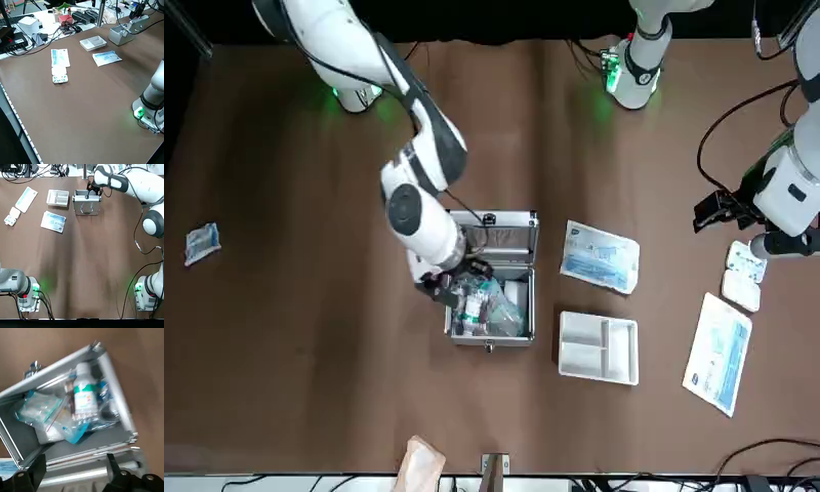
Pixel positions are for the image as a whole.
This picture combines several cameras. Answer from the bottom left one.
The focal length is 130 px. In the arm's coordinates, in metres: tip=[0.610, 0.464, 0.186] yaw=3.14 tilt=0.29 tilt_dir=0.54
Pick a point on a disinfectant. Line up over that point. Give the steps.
Disinfectant: pixel (83, 394)
Going straight down, the gripper lands at: (95, 420)
Offset right in the image ≈ -0.019 m
Offset up in the image ≈ 0.057 m
Image right, in the arm's axes = (cos(yaw), sin(yaw)) = (cos(3.14), sin(3.14)) = (-1.000, 0.002)
Image up, in the arm's axes = (-sin(yaw), cos(yaw)) = (-0.002, -1.000)
Move = offset right × image right + offset up × image up = -0.019 × (-1.000, 0.002) + 0.057 × (-0.002, -1.000) = (0.019, -0.057) m
Target = tip + move = (0.610, 0.464) + (0.019, -0.057) = (0.629, 0.407) m
Distance to move = √(0.019² + (-0.057)²) = 0.060 m
Lined up before moving (within 0.02 m)? 0.060 ≥ 0.02, so no
